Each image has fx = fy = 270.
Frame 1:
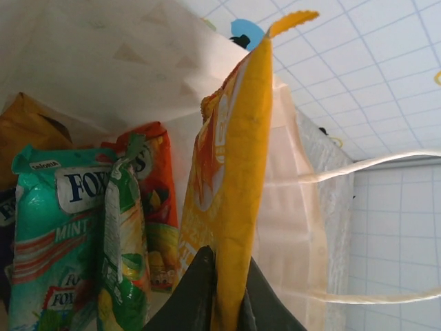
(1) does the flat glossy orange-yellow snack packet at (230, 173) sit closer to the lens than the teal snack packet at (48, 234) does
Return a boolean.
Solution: True
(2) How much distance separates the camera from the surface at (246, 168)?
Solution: About 0.071 m
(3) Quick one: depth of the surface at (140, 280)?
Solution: About 0.190 m
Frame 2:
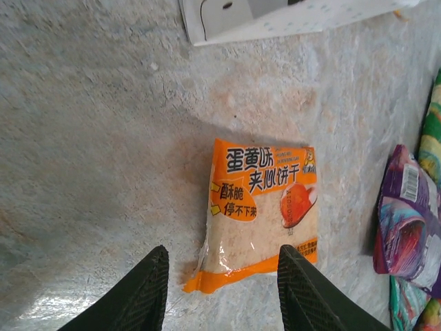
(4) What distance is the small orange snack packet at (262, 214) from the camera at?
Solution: About 0.145 m
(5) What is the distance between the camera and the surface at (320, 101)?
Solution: About 0.191 m
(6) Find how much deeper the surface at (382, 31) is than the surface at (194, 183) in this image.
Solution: About 0.112 m
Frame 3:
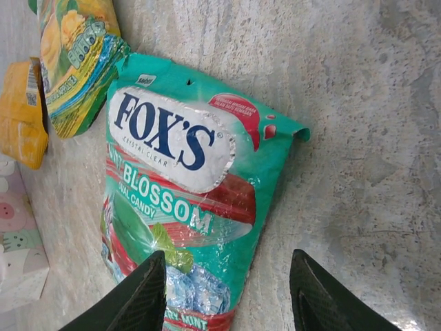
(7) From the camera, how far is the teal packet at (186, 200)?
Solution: About 0.116 m
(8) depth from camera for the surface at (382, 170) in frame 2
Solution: About 0.275 m
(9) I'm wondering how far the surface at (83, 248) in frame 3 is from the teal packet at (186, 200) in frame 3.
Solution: About 0.223 m
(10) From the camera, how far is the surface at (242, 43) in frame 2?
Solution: About 0.141 m
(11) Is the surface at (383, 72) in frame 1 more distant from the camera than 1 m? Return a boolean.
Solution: False
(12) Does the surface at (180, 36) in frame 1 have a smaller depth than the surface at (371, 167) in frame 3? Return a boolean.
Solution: False
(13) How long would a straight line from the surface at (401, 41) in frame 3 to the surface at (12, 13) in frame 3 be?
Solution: About 0.510 m
